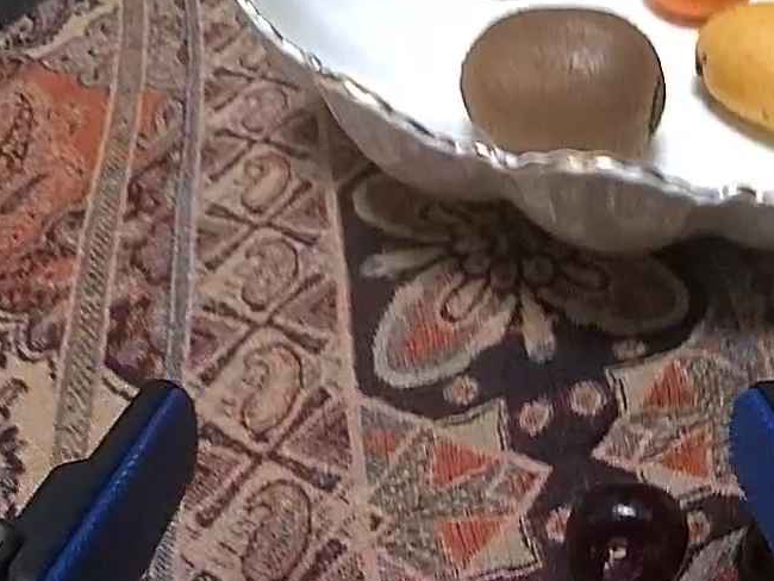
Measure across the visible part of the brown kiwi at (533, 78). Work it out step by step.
True size ≈ 5.9 cm
Endpoints: (461, 74), (665, 87)
Size in pixels = √((665 - 461)² + (87 - 74)²) = 204 px
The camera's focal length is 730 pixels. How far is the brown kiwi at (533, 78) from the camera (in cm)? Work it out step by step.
Distance = focal length × true size / size in pixels = 730 × 5.9 / 204 = 21.1 cm
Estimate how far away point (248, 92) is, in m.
0.281
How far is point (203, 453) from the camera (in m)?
0.173
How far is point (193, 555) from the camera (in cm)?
15.1
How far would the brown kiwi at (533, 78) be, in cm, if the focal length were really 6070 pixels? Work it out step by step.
Distance = focal length × true size / size in pixels = 6070 × 5.9 / 204 = 175.6 cm
